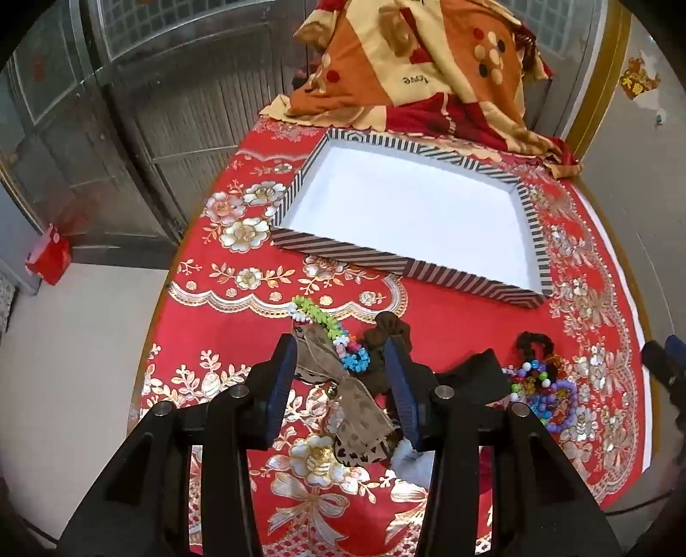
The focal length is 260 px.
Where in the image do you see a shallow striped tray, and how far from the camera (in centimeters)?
(343, 254), 27.2 centimeters

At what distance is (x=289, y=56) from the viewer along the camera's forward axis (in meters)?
0.529

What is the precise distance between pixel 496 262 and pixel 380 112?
1.155 feet

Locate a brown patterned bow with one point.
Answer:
(343, 403)

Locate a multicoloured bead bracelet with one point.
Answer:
(330, 326)

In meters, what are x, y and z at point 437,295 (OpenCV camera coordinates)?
(0.105, 0.016, 0.271)

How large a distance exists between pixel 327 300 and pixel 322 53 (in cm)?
68.2

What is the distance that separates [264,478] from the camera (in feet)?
0.580

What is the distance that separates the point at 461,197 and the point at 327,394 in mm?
322

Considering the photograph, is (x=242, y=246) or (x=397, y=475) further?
(x=242, y=246)

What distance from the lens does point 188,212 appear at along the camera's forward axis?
111.5cm

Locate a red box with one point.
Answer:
(47, 255)

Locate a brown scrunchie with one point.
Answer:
[386, 330]

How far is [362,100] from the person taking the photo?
17.55 inches

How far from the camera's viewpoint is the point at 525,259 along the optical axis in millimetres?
296

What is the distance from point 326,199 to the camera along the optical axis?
337 mm

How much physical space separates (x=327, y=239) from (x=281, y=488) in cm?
24.0

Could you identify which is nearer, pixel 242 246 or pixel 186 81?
pixel 242 246

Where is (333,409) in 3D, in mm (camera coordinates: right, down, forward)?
(-5, 113, 212)

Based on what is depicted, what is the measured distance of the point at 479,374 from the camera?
19.6 centimetres

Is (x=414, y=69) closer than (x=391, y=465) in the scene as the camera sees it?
No

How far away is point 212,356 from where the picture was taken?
233 millimetres
